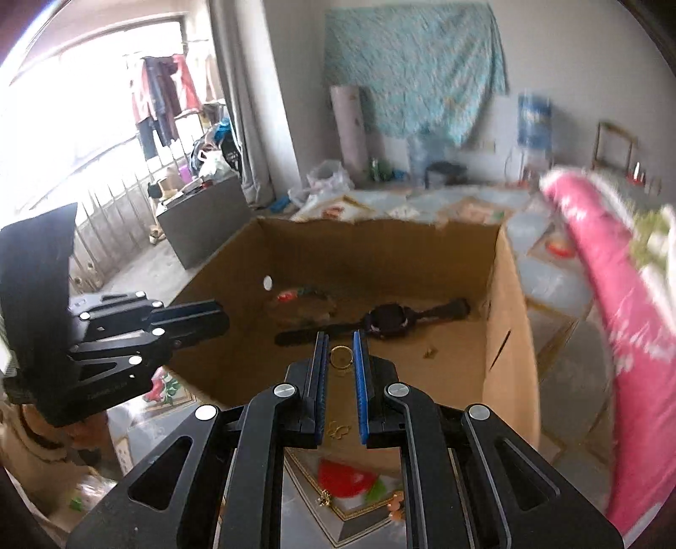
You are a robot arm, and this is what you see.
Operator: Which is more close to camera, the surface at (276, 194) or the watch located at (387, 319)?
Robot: The watch located at (387, 319).
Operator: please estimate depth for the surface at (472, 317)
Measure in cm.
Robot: 27.3 cm.
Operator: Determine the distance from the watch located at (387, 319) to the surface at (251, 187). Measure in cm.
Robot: 170.4 cm.
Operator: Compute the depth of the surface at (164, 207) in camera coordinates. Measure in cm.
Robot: 119.3 cm.
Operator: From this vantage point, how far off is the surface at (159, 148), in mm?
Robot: 1610 mm.
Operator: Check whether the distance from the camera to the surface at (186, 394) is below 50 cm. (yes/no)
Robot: Yes.
